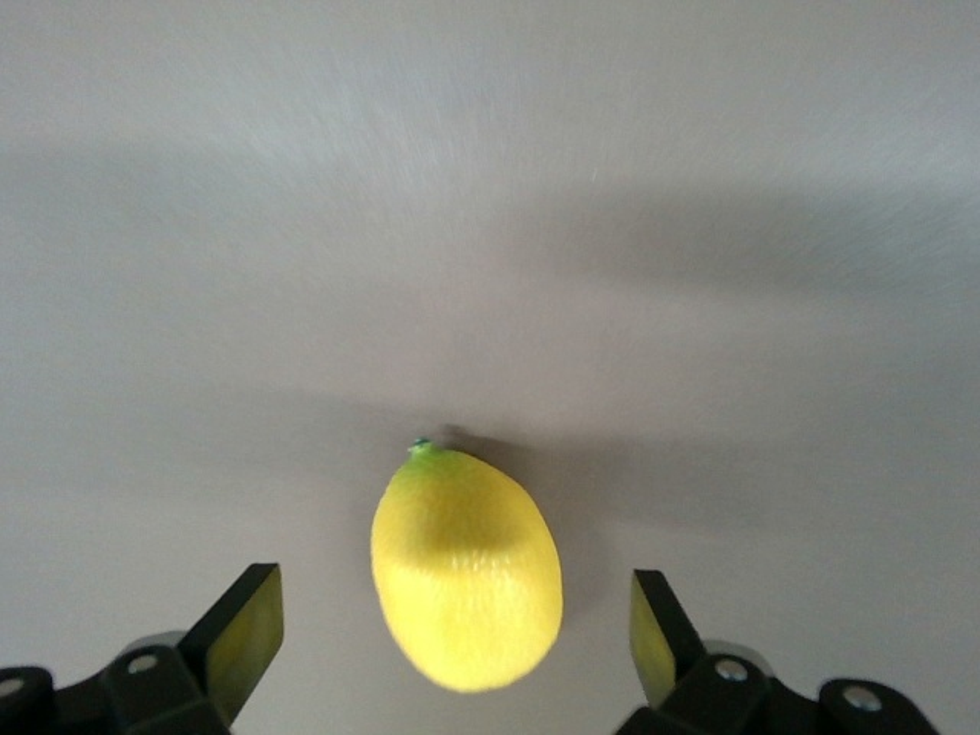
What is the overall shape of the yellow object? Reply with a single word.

Oval

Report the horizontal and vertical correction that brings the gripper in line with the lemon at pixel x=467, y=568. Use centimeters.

0.2 centimetres right, 0.3 centimetres up.

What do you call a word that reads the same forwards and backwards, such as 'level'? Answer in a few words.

A palindrome

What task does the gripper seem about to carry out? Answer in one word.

Grasping

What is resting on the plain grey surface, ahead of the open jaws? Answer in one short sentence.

A yellow lemon is resting on the grey surface.

